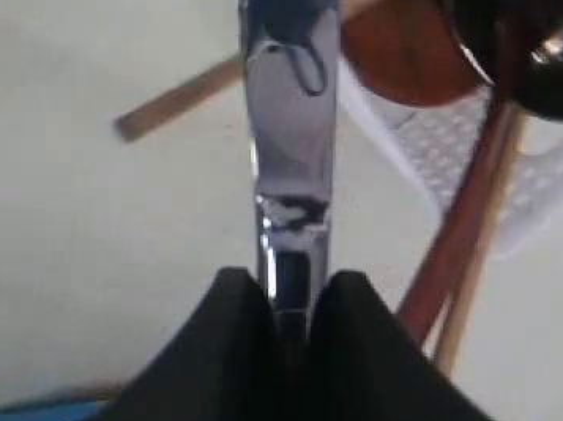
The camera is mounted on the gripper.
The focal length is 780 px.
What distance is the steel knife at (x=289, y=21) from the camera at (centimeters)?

9.0 centimeters

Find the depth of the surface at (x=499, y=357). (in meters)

0.460 meters

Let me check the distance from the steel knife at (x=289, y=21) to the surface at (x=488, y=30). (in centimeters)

20.2 centimeters

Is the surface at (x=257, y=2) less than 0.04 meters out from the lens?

no

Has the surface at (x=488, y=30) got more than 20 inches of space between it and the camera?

no

